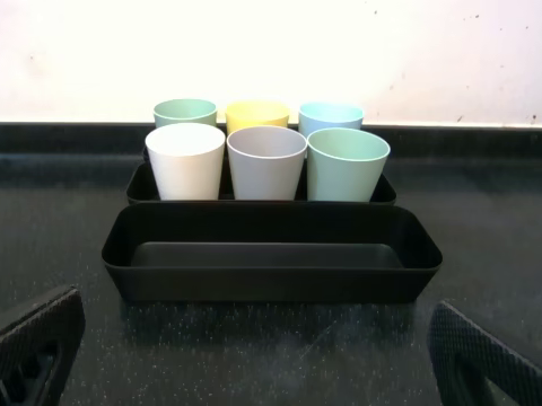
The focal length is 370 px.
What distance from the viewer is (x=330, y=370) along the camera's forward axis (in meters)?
0.25

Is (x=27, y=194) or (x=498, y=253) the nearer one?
(x=498, y=253)

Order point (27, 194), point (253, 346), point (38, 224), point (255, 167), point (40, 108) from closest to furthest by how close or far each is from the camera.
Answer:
point (253, 346)
point (255, 167)
point (38, 224)
point (27, 194)
point (40, 108)

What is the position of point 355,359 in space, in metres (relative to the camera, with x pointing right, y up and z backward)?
(0.057, -0.108, -0.258)

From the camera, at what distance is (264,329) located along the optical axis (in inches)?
10.72

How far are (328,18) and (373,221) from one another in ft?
0.82

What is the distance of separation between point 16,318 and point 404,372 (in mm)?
246

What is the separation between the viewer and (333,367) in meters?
0.25

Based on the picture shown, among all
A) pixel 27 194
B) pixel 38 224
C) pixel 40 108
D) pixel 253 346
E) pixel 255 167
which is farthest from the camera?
pixel 40 108

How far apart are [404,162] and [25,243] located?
47.2cm

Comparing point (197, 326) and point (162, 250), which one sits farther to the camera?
point (162, 250)

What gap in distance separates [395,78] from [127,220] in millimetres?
372

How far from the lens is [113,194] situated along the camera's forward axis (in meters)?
0.42

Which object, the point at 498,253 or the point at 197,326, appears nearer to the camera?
the point at 197,326

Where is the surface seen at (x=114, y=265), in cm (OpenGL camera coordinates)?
(-12.5, -5.0, -28.3)

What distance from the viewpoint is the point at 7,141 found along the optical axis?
1.607 feet

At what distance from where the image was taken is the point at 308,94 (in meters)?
0.48

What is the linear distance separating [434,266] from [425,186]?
0.21 meters

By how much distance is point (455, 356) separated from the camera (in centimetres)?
9.0

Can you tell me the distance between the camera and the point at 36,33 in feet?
1.40

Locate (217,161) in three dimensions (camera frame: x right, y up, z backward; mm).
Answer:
(-52, 40, -350)

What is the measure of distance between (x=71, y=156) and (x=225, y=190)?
0.27 metres

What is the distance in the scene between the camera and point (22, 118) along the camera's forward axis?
0.49m
